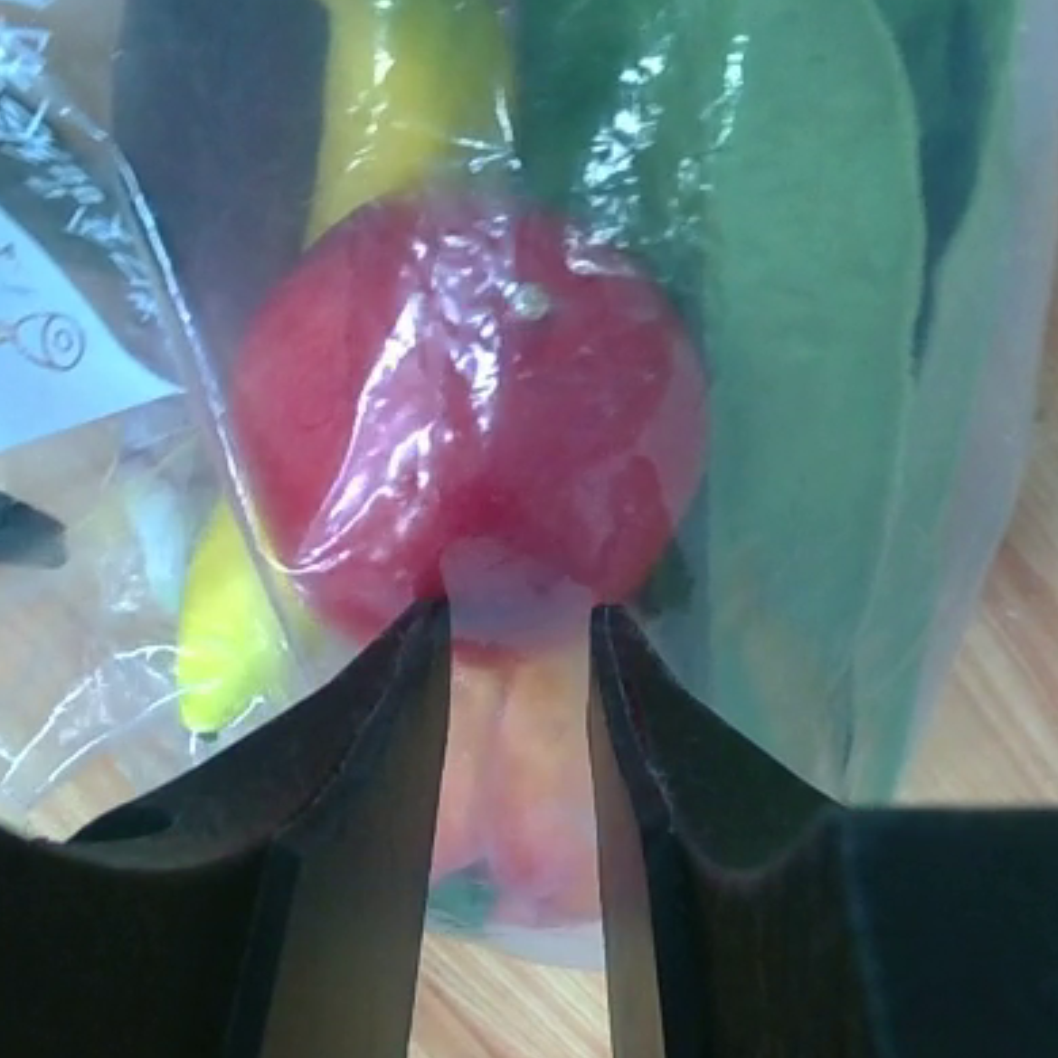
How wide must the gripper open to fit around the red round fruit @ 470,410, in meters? About 0.066 m.
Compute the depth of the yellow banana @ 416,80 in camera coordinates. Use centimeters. About 14.7 cm.
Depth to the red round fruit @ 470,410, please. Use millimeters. About 141 mm.
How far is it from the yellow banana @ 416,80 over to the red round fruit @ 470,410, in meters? About 0.048 m.
